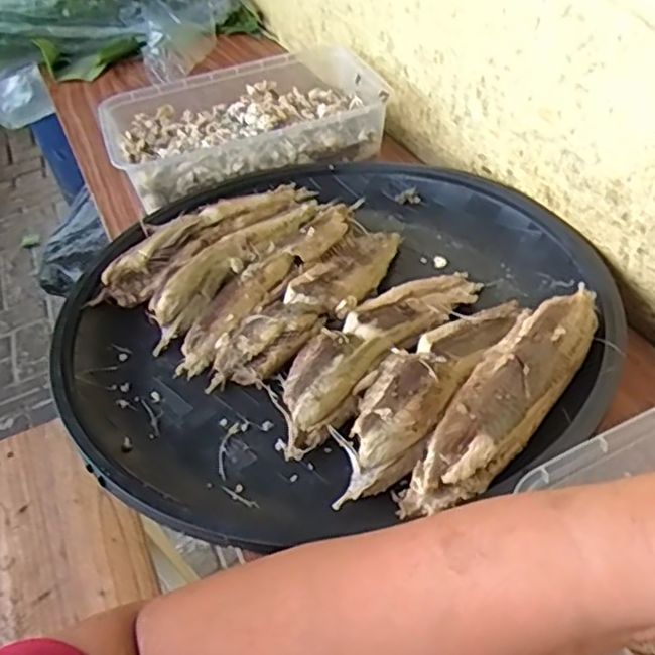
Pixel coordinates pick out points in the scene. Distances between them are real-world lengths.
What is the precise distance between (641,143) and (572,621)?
30.9 cm

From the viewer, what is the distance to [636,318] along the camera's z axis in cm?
46.5

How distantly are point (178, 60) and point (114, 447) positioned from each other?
641 millimetres

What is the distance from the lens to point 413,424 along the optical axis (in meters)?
0.358

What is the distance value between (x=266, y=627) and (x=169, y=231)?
1.052ft

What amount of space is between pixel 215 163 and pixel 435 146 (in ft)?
0.687

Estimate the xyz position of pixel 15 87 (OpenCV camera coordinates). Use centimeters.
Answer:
(-51.8, -39.9, 110.0)

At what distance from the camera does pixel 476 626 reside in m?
0.219

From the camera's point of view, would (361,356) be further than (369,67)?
No

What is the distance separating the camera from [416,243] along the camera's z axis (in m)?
0.542

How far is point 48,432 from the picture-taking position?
2.798ft

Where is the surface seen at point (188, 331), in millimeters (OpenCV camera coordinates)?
(-95, 2, 455)

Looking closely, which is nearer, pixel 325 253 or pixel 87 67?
pixel 325 253

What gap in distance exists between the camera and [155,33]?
35.05 inches

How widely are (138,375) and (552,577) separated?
1.019ft

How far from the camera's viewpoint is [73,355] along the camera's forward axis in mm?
445

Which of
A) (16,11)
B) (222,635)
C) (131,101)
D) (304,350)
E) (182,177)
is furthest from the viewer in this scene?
(16,11)

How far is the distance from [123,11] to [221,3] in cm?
13.5

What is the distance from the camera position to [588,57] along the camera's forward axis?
1.389ft

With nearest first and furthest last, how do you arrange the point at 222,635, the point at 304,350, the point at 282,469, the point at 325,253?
the point at 222,635 → the point at 282,469 → the point at 304,350 → the point at 325,253

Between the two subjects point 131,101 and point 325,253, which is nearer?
point 325,253

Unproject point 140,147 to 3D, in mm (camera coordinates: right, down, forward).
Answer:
(-179, -172, 634)

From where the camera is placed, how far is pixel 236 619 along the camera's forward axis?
262 mm
